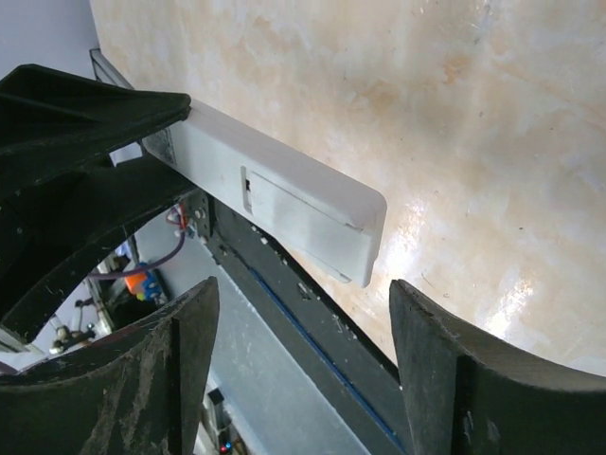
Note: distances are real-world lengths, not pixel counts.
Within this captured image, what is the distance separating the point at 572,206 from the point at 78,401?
0.576 feet

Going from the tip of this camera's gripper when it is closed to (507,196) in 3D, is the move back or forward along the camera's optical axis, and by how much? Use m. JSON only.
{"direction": "forward", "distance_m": 0.032}

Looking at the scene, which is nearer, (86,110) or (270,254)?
(86,110)

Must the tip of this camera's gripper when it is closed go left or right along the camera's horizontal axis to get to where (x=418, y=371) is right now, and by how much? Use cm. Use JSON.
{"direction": "right", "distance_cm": 3.0}

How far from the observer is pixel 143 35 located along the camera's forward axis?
46.7cm

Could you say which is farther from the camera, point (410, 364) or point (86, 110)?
point (86, 110)

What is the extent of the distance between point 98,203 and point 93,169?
0.095ft

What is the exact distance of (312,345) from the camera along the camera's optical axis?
0.391 meters

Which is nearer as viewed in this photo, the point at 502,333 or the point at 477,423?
the point at 477,423

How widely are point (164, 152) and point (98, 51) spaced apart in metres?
0.574

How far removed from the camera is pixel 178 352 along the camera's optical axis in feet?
0.332

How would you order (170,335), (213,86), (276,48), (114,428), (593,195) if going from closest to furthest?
1. (114,428)
2. (170,335)
3. (593,195)
4. (276,48)
5. (213,86)

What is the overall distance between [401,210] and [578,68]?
115 millimetres

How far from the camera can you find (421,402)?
0.105 meters

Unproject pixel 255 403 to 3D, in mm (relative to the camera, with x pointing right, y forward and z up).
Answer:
(-74, 631, -271)

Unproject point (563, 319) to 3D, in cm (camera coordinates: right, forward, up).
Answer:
(11.8, 18.0, -4.2)

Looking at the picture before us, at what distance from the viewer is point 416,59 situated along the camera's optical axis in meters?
0.193

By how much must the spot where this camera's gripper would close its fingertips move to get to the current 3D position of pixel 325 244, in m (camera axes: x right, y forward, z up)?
(0.008, 0.006, 0.015)

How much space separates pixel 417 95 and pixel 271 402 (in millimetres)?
480

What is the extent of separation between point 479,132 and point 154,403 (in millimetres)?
165

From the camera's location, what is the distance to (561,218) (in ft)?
0.540

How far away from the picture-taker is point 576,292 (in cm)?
17.1

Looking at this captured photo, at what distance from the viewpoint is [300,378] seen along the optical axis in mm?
446

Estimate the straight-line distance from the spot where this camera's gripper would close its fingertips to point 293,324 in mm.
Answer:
268

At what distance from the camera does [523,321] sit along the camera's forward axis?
0.198 metres

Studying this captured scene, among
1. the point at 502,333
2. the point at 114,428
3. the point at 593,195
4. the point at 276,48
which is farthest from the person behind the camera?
the point at 276,48

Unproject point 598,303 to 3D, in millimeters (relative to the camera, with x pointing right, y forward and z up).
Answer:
(123, 164, -32)
